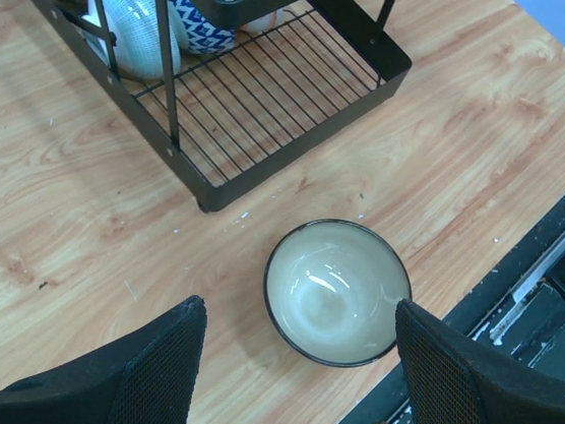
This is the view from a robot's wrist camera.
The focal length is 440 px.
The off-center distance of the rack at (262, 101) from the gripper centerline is 5 centimetres to the left.
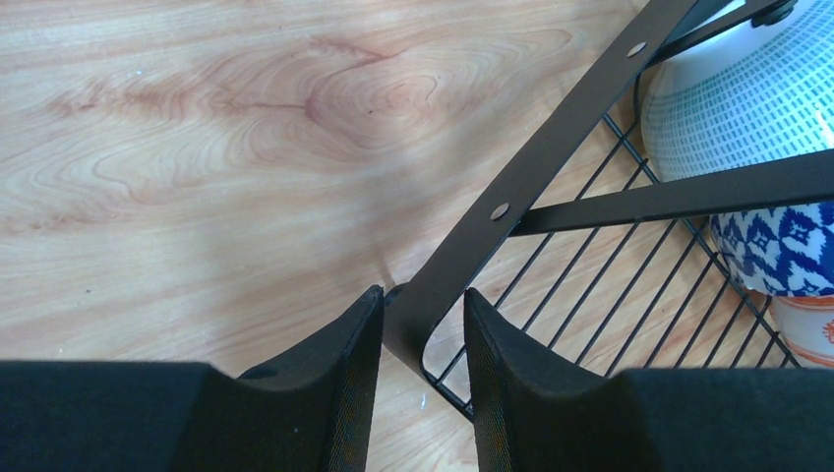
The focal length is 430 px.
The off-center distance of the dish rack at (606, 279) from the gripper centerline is 10 centimetres to the right.
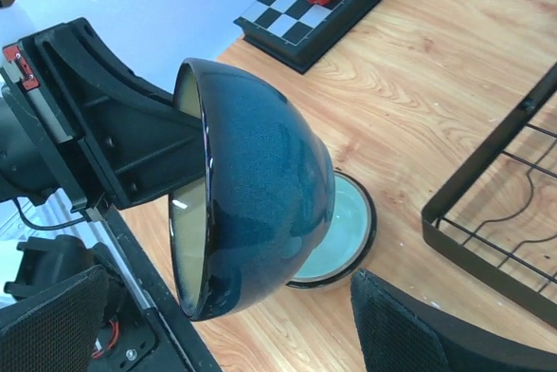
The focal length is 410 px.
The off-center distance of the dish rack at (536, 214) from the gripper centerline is 29 centimetres to the right.
